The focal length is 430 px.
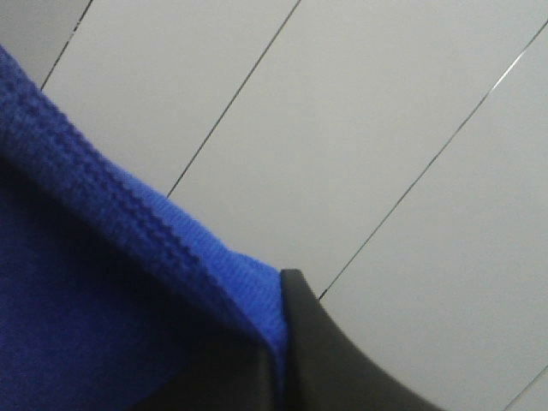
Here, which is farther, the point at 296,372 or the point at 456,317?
the point at 456,317

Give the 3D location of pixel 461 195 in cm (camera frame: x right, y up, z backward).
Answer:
(27.2, -0.7, -62.3)

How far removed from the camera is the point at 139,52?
0.635 m

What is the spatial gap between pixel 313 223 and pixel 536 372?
399mm

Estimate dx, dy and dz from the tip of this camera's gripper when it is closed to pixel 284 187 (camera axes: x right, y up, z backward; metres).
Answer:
(0.016, 0.035, -0.521)

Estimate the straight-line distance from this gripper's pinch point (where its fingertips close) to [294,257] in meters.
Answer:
0.537

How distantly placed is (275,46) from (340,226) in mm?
280

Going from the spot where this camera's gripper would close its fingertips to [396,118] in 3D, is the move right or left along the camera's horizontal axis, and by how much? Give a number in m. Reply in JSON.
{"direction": "right", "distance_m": 0.175}

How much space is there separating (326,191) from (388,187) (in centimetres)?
9.0

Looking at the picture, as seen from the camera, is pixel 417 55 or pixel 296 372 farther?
pixel 417 55

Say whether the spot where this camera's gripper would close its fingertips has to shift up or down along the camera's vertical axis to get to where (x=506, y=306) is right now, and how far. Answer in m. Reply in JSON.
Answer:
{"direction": "down", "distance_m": 0.140}

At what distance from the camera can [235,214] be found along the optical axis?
2.136 feet

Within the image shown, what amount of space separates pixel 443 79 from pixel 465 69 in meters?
0.032

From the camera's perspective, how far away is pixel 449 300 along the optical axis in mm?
644

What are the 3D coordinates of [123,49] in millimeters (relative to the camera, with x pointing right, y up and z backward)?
(-221, 208, -637)

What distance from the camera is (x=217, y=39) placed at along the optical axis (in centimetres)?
62.4

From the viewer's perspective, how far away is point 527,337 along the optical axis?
2.101 feet

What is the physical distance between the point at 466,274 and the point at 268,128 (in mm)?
363

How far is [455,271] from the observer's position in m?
0.637

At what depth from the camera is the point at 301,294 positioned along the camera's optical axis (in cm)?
10.1

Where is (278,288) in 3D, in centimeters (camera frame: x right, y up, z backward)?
(0.1, -2.4, -10.4)

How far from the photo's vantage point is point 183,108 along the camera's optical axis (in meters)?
0.639

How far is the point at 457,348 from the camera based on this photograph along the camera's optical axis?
65.1 centimetres

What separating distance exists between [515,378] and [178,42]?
0.708m
